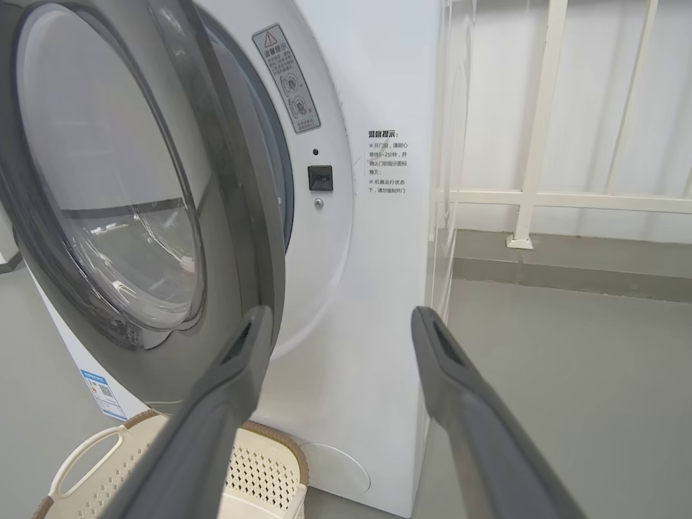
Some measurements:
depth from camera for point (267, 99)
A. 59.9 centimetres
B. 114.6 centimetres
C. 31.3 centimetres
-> C. 31.3 centimetres
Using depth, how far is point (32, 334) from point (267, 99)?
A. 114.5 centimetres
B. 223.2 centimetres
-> A. 114.5 centimetres
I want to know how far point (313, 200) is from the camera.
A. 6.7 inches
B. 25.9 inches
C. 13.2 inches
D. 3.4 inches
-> C. 13.2 inches
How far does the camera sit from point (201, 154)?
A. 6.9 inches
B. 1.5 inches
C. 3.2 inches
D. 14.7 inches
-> A. 6.9 inches
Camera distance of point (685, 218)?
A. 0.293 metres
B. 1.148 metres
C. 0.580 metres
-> B. 1.148 metres
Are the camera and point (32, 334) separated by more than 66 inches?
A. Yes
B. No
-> B. No
